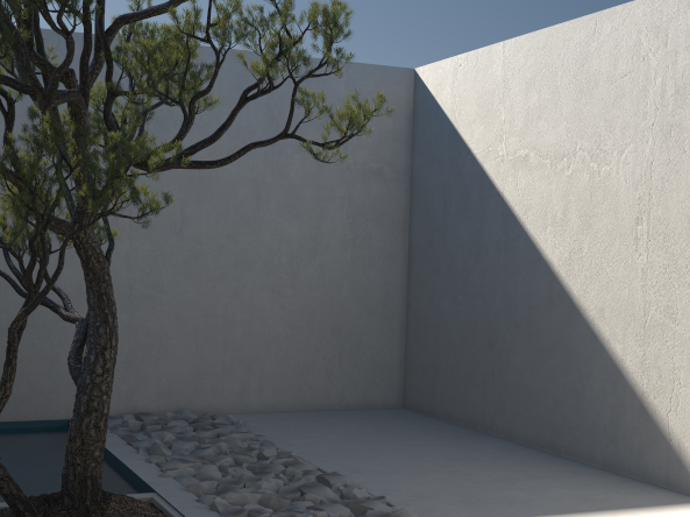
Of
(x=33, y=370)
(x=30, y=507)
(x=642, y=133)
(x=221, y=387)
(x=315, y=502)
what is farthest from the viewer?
(x=221, y=387)

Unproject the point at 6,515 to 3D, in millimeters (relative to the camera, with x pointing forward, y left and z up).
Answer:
(4411, 1487, -1126)

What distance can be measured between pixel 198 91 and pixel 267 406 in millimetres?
4588

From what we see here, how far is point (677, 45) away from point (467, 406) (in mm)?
3018

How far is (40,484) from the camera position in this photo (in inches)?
214

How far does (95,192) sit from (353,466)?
9.15ft

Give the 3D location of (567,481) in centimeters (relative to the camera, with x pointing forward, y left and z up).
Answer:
(582, -125, -126)

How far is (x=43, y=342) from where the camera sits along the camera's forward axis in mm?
7192

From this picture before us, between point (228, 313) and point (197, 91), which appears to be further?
point (228, 313)

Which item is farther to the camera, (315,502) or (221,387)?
(221,387)

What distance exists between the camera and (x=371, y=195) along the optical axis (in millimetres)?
8287

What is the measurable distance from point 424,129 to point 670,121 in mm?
2731

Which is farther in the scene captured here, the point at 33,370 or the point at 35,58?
the point at 33,370

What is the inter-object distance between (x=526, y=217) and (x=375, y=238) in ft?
5.38

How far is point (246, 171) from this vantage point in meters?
7.83

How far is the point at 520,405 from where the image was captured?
6982 millimetres

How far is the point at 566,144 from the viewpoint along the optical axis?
6637mm

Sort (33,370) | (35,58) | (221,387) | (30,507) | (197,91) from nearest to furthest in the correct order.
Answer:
1. (197,91)
2. (35,58)
3. (30,507)
4. (33,370)
5. (221,387)

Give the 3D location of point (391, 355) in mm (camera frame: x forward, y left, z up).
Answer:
(8392, -378, -793)

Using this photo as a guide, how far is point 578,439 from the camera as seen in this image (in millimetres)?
6423

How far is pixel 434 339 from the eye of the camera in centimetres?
802

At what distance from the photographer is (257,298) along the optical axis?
25.9ft

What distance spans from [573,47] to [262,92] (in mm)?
3280
